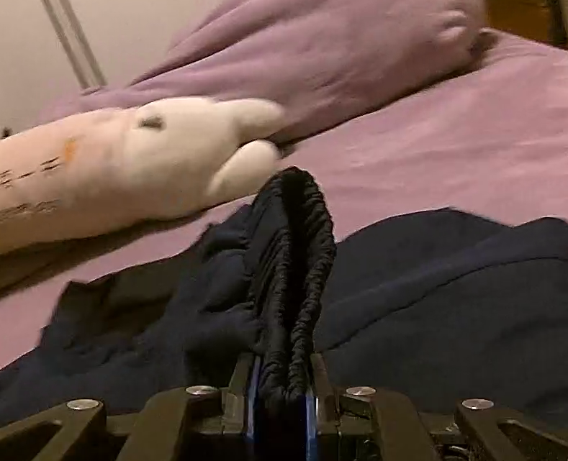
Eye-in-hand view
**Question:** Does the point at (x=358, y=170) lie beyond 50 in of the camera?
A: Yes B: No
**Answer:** B

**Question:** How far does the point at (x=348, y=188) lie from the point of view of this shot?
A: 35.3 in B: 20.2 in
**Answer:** B

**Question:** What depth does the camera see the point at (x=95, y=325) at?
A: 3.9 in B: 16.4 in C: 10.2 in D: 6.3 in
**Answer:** B

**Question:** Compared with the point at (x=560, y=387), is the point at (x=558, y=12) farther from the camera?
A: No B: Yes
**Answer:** B

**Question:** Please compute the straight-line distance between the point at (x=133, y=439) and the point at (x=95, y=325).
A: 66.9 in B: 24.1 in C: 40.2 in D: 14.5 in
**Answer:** D

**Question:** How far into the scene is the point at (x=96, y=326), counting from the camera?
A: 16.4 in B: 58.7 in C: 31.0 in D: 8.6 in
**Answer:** A

